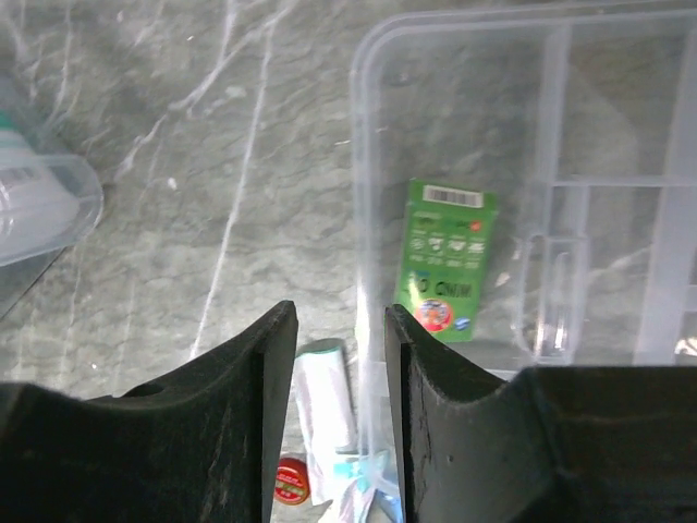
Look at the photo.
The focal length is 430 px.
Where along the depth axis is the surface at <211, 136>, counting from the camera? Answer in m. About 0.196 metres
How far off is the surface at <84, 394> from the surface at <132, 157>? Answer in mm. About 148 millimetres
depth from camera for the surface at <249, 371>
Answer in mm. About 90 millimetres
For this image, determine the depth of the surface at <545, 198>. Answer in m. About 0.177 metres
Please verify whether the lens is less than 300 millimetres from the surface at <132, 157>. Yep
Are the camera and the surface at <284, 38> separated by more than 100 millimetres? Yep
